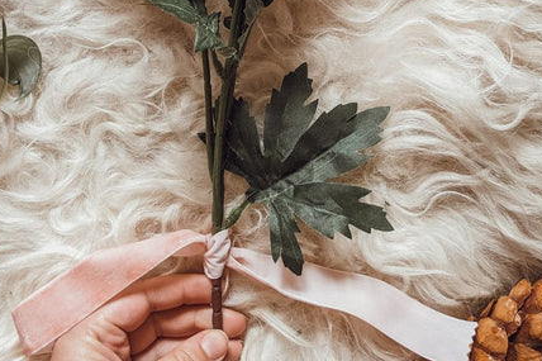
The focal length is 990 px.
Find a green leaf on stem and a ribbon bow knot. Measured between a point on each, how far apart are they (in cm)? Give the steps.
Green leaf on stem: pixel (304, 164), depth ≈ 49.3 cm
Ribbon bow knot: pixel (252, 265), depth ≈ 52.7 cm
Gap across the image ≈ 6.3 cm
Depth gap = 52.7 − 49.3 = 3.4 cm
Straight-line distance = √(gap across the image² + depth gap²) = √(6.3² + 3.4²) = 7.2 cm
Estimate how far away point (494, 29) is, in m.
0.508
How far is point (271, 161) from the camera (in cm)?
49.5
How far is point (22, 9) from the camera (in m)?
0.537
